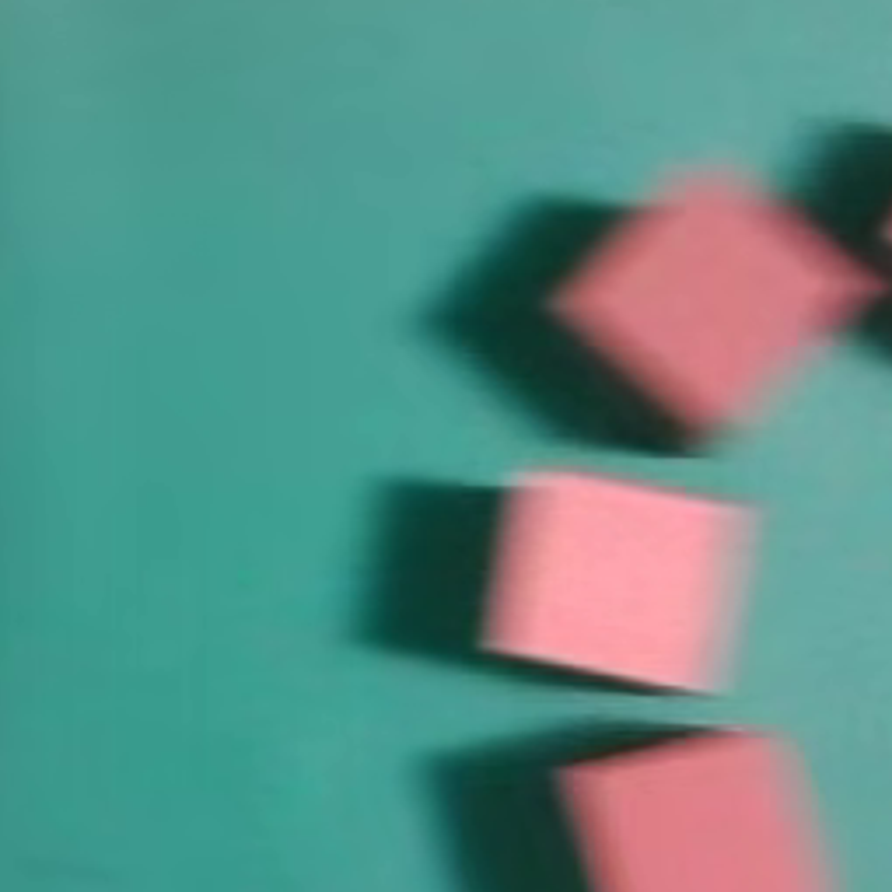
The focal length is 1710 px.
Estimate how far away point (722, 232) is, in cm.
26.3
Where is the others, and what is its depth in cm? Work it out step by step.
Pixel: (620, 582)
Opposite edges: (598, 675), (636, 483)
Size in the image = sqrt((636 - 598)^2 + (675 - 483)^2) = 196 px
True size: about 2.9 cm
Depth = focal length * true size / size in the image = 1710 * 2.9 / 196 = 25.3 cm
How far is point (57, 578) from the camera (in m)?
0.298
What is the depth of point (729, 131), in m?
0.287
